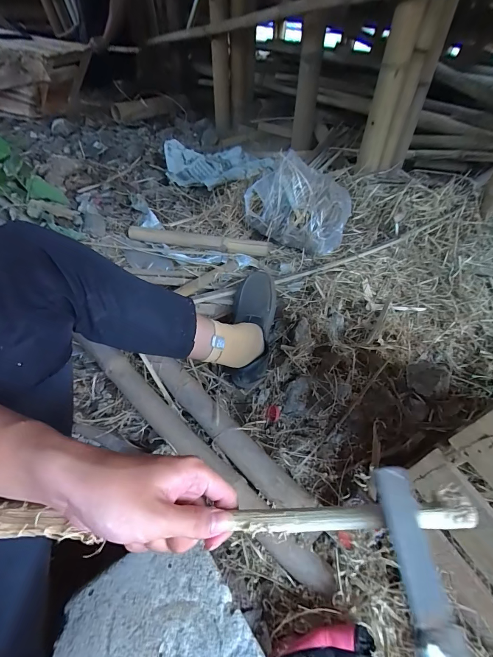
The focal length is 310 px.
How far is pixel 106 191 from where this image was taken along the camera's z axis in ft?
3.948

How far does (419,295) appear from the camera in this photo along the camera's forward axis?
83.5 cm

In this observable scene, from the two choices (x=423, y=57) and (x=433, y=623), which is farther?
(x=423, y=57)

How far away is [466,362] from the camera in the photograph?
0.719 m

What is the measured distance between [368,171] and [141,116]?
4.488 feet

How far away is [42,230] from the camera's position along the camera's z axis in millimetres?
408

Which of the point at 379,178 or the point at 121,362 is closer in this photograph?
the point at 121,362

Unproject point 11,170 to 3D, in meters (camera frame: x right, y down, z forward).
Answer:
(-0.690, -0.463, 0.902)

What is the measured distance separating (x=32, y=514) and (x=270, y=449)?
0.390 metres

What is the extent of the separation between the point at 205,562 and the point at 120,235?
3.063 ft

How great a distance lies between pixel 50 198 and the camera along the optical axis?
0.987m

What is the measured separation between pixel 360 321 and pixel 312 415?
0.299 meters

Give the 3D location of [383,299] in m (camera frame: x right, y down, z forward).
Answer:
(0.363, -0.076, 0.819)

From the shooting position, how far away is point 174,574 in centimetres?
36.9

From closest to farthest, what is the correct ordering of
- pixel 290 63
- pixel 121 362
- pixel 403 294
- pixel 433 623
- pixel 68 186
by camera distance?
pixel 433 623
pixel 121 362
pixel 403 294
pixel 68 186
pixel 290 63

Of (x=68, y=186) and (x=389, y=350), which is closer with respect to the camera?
(x=389, y=350)

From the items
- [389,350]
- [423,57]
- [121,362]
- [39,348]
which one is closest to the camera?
[39,348]

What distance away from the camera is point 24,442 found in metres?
0.224

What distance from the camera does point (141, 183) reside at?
1275 mm

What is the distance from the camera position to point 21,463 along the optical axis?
216 mm

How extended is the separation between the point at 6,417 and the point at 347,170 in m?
1.336

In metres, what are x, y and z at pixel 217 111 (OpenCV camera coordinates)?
(-0.185, -1.367, 1.952)

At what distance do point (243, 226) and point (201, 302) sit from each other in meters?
0.374
